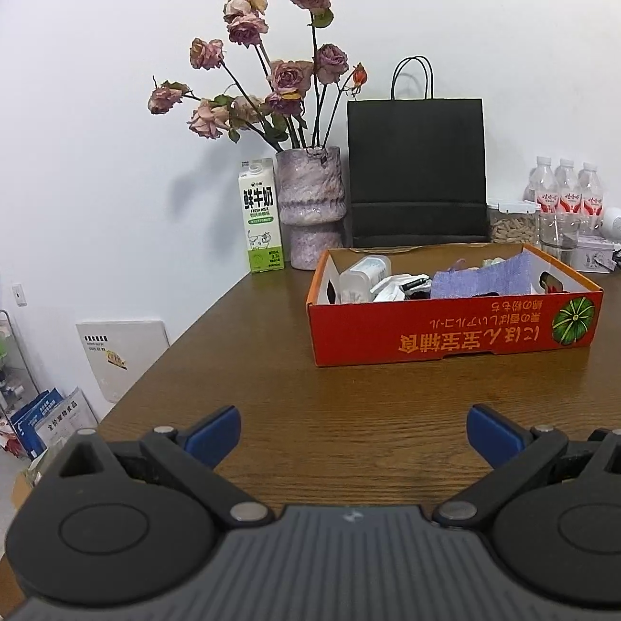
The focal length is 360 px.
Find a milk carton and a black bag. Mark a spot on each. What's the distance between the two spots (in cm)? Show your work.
Milk carton: at (255, 179), depth ≈ 65.1 cm
Black bag: at (417, 156), depth ≈ 59.4 cm
Offset across the image ≈ 31.1 cm
Depth offset = 65.1 - 59.4 = 5.7 cm
Total distance = √(offset across the image² + depth offset²) = √(31.1² + 5.7²) = 31.6 cm
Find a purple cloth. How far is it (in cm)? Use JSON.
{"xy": [510, 277], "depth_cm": 39.2}
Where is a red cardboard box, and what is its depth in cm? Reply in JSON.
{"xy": [558, 317], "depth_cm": 33.7}
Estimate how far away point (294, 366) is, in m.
0.379
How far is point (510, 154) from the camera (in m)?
0.661
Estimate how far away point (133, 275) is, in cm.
87.8
